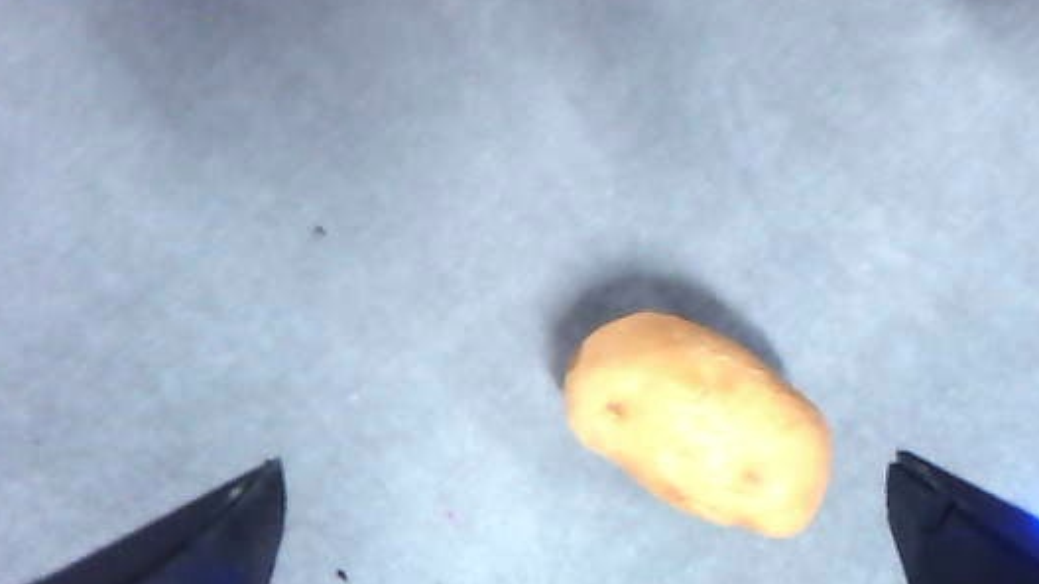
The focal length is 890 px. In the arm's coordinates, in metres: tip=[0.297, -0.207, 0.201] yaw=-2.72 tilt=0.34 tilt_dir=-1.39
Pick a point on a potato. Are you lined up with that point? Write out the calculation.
Potato: at (668, 398)
Where the gripper would land: (547, 364)
Error right in the picture: about 0.036 m
Error up in the picture: about -0.006 m
Picture right, in the arm's axes = (cos(yaw), sin(yaw)) = (cos(-2.72), sin(-2.72)) = (-0.912, -0.409)
Picture up, in the arm's axes = (-sin(yaw), cos(yaw)) = (0.409, -0.912)
Move = error right * picture right + error up * picture up = 0.036 * (-0.912, -0.409) + (-0.006) * (0.409, -0.912) = (-0.035, -0.009) m
Target = tip + move = (0.297, -0.207) + (-0.035, -0.009) = (0.262, -0.216) m
Length of the move = sqrt((-0.035)^2 + (-0.009)^2) = 0.036 m
Lined up (within 0.02 m)? 0.036 >= 0.02, so no
